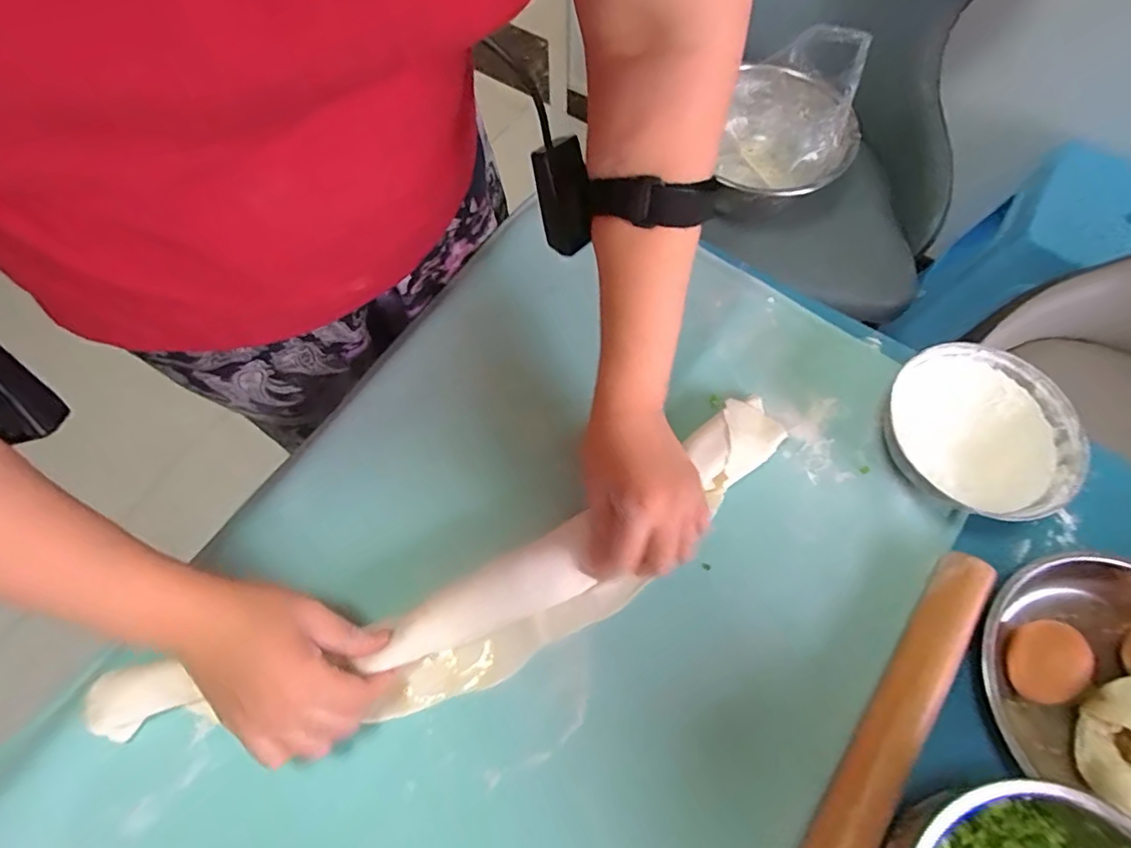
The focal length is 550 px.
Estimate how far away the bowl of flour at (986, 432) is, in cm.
43.8
